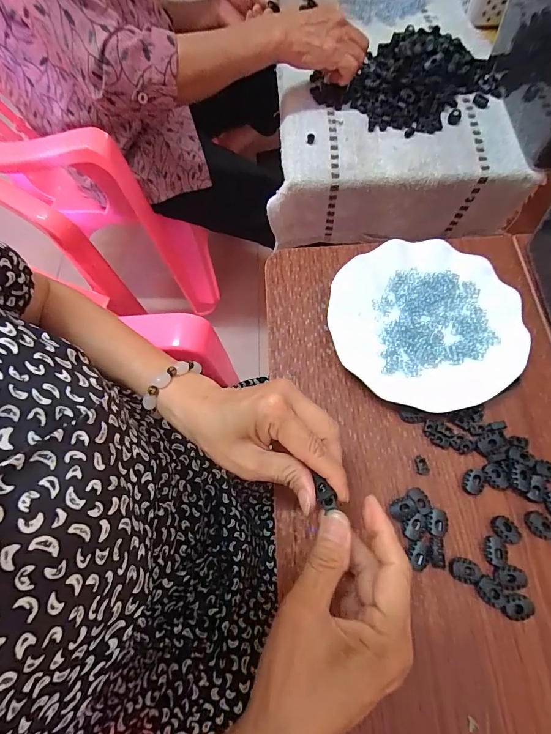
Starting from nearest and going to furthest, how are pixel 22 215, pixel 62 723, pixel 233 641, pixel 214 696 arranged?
1. pixel 62 723
2. pixel 214 696
3. pixel 233 641
4. pixel 22 215

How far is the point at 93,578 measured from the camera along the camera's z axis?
0.647ft

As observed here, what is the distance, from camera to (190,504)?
0.385m

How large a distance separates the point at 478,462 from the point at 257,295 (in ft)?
2.721

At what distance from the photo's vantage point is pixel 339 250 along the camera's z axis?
1.347 ft

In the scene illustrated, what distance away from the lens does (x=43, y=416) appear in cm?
19.7

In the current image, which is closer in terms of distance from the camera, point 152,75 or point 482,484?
point 482,484

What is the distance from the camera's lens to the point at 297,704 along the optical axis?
0.180 m

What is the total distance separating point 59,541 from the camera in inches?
7.31

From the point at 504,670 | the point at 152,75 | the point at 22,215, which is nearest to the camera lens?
the point at 504,670

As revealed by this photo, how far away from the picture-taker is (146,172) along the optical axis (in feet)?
2.011

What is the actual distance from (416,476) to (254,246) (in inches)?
33.02

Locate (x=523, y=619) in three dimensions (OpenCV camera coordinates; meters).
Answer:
(0.190, 0.193, 0.274)

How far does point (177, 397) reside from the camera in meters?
0.282

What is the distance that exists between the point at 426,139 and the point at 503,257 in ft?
0.750

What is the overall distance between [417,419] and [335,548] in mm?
165

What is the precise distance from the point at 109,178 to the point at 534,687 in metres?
0.769

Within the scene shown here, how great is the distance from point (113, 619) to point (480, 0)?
90.1cm

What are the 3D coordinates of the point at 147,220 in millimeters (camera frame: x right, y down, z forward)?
(-242, -278, 682)

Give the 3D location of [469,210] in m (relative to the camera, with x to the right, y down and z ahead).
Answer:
(0.291, -0.236, 0.539)

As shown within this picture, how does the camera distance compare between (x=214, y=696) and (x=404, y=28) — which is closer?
(x=214, y=696)

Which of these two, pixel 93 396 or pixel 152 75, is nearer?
pixel 93 396

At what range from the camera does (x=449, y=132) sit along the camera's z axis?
0.507 metres
